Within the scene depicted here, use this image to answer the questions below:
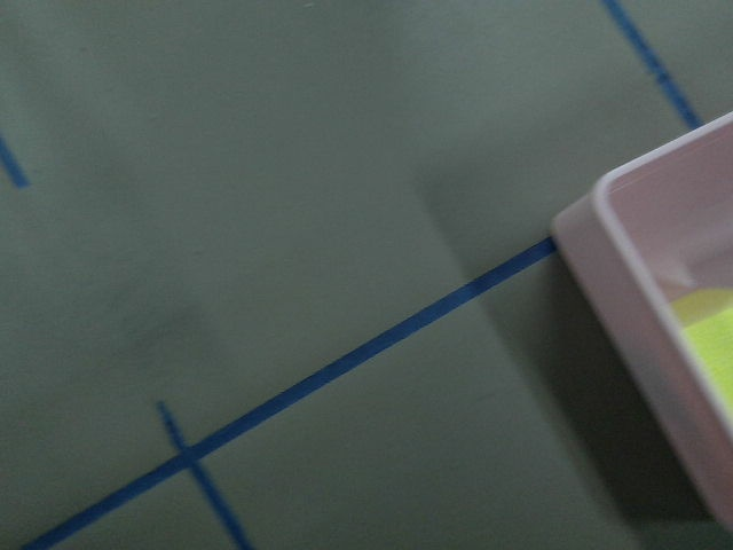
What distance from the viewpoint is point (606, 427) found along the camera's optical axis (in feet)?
1.10

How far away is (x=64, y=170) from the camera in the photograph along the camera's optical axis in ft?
1.15

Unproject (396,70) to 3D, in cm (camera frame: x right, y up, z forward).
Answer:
(2.0, 13.7, 35.0)

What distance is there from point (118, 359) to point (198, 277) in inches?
2.88

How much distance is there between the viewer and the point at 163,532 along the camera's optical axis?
0.34m

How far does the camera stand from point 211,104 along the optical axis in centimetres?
35.0

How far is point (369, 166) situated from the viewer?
13.66 inches

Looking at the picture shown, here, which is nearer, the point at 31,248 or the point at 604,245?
the point at 604,245

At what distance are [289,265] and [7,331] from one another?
0.19 metres

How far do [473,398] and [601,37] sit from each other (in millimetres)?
251

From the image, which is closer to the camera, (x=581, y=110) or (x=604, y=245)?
(x=604, y=245)

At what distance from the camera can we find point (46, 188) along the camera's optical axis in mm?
349

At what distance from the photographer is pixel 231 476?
1.109ft

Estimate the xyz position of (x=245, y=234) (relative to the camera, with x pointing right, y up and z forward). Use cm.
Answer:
(-7.9, 2.8, 34.6)

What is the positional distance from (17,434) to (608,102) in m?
0.44

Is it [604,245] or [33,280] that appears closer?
[604,245]

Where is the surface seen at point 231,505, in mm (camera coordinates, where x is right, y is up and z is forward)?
(-86, -144, 338)

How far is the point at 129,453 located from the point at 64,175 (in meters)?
0.18

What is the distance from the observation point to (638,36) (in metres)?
0.35

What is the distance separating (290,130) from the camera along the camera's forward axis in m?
0.35

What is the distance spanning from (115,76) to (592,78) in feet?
1.03
